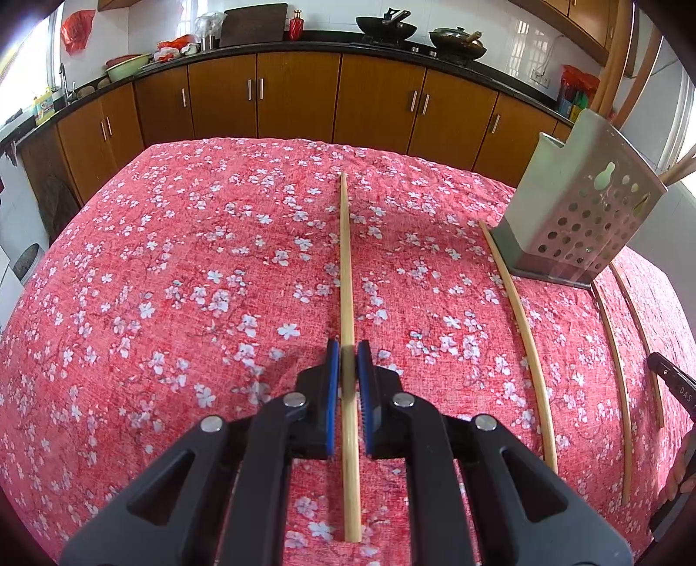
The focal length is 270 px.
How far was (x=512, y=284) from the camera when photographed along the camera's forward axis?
17.3 centimetres

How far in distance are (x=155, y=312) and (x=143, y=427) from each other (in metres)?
0.068

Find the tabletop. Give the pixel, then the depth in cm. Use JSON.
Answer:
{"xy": [173, 283], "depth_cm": 14.2}

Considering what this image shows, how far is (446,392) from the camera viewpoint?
0.123 m

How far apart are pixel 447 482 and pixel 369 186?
0.762 feet

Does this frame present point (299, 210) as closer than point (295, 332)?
No

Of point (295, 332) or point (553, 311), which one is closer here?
point (295, 332)

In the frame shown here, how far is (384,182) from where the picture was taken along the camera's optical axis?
0.795 feet

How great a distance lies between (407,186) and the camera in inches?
9.59

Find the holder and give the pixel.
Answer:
(579, 218)

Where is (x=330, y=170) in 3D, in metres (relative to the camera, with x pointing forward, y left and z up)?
(0.244, 0.016, 0.111)

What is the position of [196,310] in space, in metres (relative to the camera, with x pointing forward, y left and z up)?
(0.134, 0.085, -0.015)

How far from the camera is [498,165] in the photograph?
1.203 meters

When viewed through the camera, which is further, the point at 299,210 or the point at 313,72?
the point at 313,72

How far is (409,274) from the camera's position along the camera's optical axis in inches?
6.77

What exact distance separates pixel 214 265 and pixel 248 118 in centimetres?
128.6

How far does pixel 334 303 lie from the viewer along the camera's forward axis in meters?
0.150

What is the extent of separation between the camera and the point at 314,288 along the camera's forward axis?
0.155 m

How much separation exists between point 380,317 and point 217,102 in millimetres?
1402
